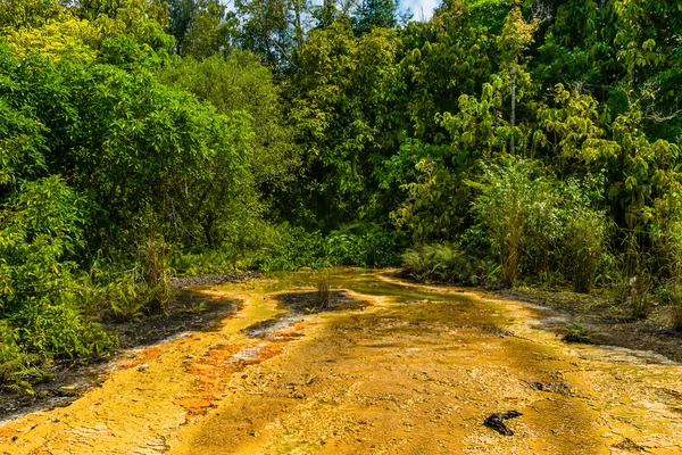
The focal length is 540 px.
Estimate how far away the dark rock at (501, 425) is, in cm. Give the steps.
Opposite edges: (484, 420), (513, 434)
Actual size ≈ 17.2 cm
Size in the image = √((513 - 484)² + (434 - 420)²) = 32 px
Depth = focal length × actual size / size in the image = 540 × 17.2 / 32 = 290.2 cm
